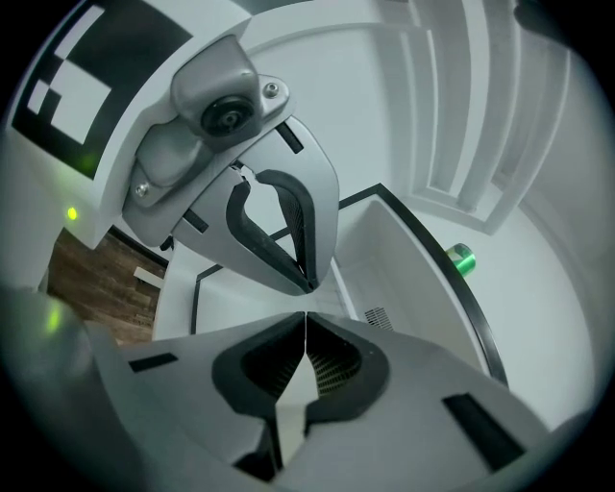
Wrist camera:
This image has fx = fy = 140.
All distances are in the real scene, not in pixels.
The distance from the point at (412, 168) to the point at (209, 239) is 104.1 cm.
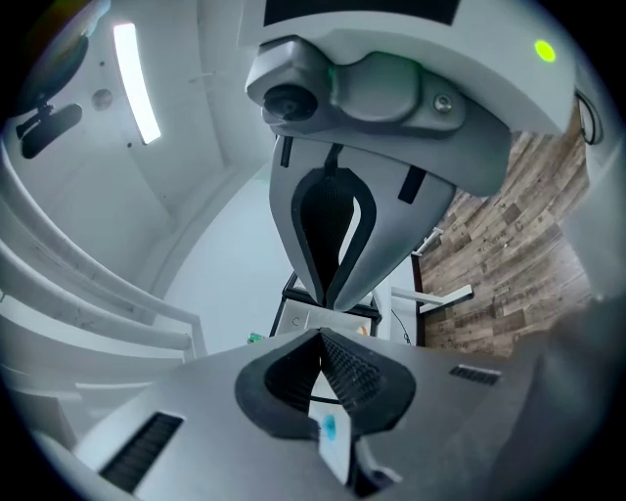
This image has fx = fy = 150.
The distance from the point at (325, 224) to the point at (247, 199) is 213.3 cm.
